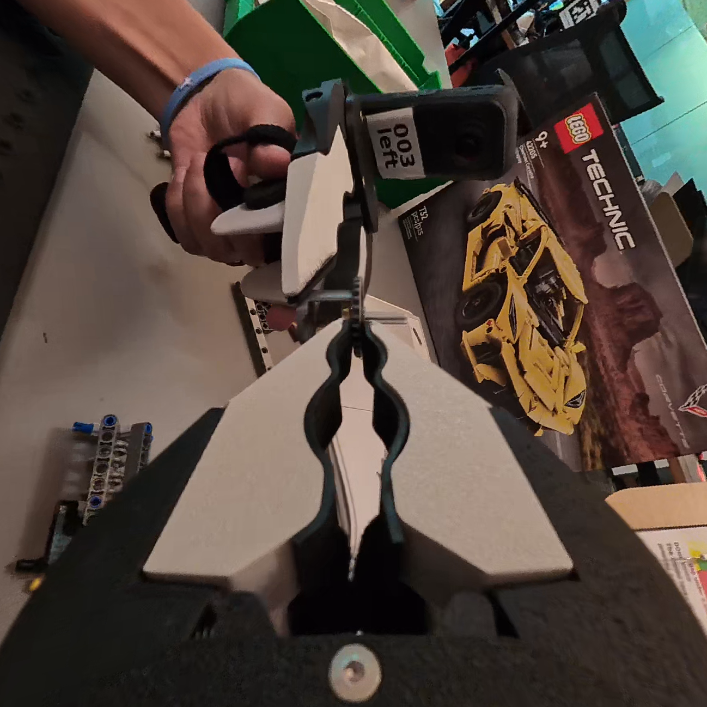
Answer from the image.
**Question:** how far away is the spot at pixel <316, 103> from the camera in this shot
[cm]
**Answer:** Roughly 19.1 cm

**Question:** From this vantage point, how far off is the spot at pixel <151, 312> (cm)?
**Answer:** Roughly 29.2 cm

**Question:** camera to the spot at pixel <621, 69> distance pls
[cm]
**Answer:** Roughly 131.8 cm

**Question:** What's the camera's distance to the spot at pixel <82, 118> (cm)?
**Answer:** Roughly 30.7 cm

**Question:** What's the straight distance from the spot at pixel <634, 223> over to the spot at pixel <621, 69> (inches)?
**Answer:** Roughly 48.7 in

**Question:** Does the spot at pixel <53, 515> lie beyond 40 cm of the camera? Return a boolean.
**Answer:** False

